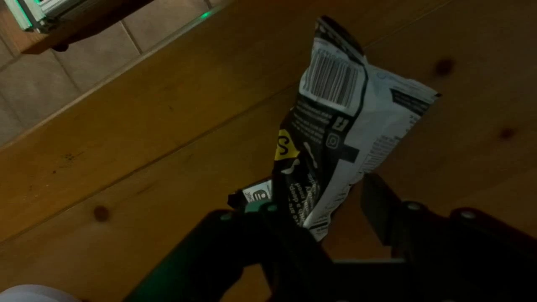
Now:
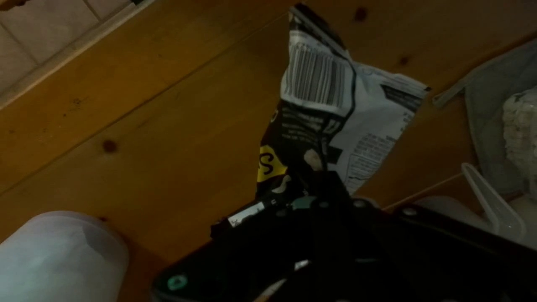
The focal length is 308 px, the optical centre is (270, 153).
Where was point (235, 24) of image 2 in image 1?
[268, 74]
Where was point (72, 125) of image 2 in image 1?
[61, 184]
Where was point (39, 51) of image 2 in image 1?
hidden
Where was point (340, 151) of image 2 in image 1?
moved
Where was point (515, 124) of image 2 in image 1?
out of view
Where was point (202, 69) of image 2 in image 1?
[221, 128]
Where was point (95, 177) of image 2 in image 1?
[81, 250]
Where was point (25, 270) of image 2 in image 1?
out of view
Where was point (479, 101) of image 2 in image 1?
out of view
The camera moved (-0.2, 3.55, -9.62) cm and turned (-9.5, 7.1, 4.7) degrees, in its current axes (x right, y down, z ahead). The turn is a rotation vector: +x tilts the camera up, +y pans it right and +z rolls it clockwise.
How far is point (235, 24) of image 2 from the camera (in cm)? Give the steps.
Match in image 1: (268, 74)
Lens distortion: small
Without the rotation = (268, 74) rotated by (9.5, -7.1, -4.7) degrees = (219, 18)
Shift in x = 219 − 235 = -16 px
Pixels from centre = 219 − 270 = -51 px
Depth = (focal length × move right − pixels from centre × move ahead) ÷ shift = (308 × (-0.2) − (-51) × (-9.62)) ÷ (-16) = (-61.6 − 490.62) ÷ (-16) = -552.22 ÷ (-16) = 34.5 cm
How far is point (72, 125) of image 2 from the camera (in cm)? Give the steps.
Match in image 1: (61, 184)
Lens distortion: small
Without the rotation = (61, 184) rotated by (9.5, -7.1, -4.7) degrees = (3, 154)
Shift in x = 3 − 72 = -69 px
Pixels from centre = 3 − 270 = -267 px
Depth = (focal length × move right − pixels from centre × move ahead) ÷ shift = (308 × (-0.2) − (-267) × (-9.62)) ÷ (-69) = (-61.6 − 2568.54) ÷ (-69) = -2630.14 ÷ (-69) = 38.1 cm
